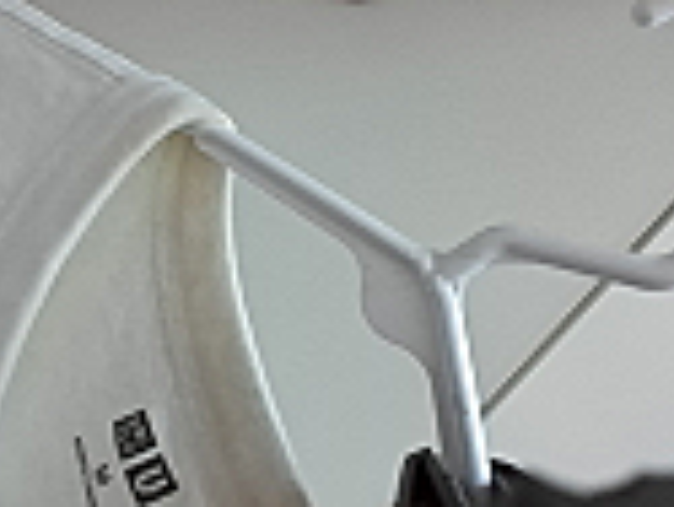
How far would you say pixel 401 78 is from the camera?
0.299m

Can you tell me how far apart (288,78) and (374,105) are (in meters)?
0.056

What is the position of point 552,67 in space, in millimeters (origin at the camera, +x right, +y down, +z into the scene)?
(132, -114, 293)

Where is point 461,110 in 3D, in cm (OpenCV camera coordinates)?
(7.8, -8.9, 30.1)

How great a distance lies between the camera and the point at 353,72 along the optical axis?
0.988ft

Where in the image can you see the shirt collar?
(35, 272)

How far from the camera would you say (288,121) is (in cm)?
30.2

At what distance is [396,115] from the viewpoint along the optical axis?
0.986 ft

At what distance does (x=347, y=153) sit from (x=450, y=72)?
8.0 centimetres

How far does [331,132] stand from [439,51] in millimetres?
82

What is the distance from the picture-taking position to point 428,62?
0.975 feet

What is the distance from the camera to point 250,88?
305 millimetres

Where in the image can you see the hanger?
(401, 288)

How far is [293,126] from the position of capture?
301mm

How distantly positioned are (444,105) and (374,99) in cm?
4.4

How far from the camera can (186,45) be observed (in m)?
0.313
